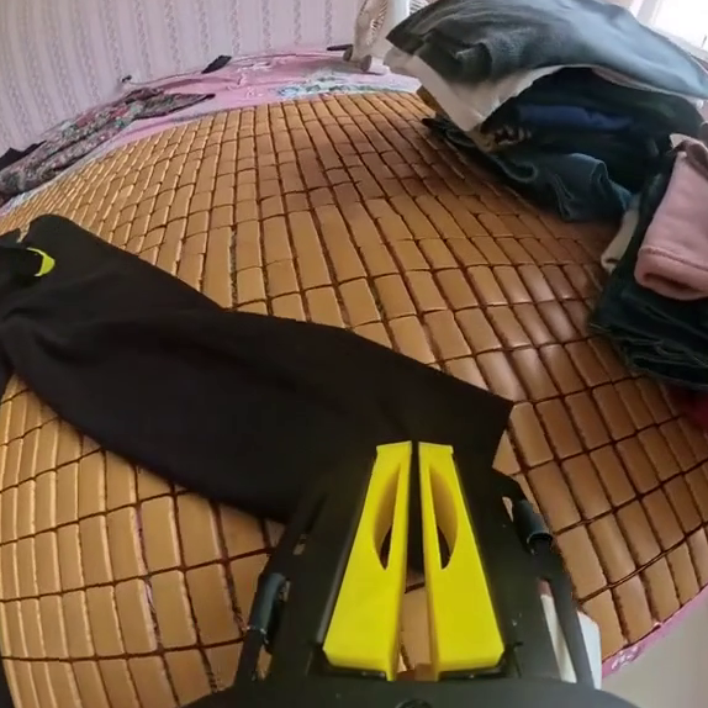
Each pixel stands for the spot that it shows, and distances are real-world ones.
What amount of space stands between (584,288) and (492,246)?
0.088 metres

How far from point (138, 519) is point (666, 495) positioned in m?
0.328

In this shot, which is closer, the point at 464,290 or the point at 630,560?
the point at 630,560

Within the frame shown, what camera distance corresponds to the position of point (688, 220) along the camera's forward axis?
0.147 meters

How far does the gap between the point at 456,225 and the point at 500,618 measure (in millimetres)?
318

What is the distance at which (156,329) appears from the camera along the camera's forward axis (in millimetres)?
230

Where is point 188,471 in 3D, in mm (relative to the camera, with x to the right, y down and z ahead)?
(-95, 60, 176)

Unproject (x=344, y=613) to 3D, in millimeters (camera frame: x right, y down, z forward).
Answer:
(-4, 50, 55)

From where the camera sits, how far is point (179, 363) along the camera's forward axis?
21.7 cm

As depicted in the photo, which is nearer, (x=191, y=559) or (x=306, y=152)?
(x=191, y=559)

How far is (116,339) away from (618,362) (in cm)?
36.9

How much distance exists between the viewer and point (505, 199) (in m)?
0.343

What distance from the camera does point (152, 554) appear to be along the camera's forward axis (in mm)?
152

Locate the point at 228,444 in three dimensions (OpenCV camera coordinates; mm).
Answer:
(-71, 47, 184)

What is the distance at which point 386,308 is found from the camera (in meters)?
0.243

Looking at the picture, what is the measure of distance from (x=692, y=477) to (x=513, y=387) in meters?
0.150

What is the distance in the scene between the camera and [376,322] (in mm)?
236

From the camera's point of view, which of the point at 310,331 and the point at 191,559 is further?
the point at 310,331

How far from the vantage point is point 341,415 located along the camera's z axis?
0.625ft

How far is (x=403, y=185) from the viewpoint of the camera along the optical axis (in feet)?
1.171

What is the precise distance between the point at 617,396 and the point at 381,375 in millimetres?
164
